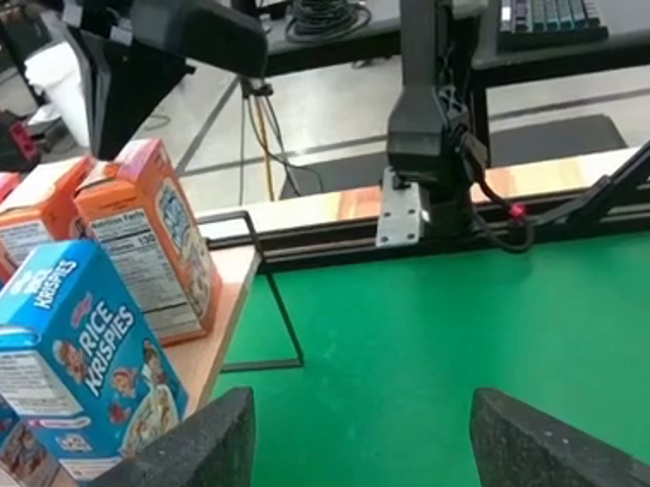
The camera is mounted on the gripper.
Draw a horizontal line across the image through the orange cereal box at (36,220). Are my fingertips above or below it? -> below
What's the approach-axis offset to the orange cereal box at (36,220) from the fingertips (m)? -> 0.237
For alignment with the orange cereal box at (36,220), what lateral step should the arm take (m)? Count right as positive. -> -0.179
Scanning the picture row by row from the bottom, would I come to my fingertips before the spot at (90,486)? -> no
